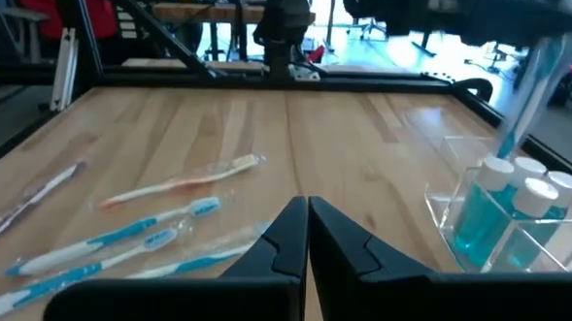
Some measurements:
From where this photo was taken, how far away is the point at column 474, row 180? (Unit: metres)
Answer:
0.278 m
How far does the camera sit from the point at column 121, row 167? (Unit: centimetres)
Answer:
38.5 cm
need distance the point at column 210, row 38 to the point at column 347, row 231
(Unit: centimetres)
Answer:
186.9 cm
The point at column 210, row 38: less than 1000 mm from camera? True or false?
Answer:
False
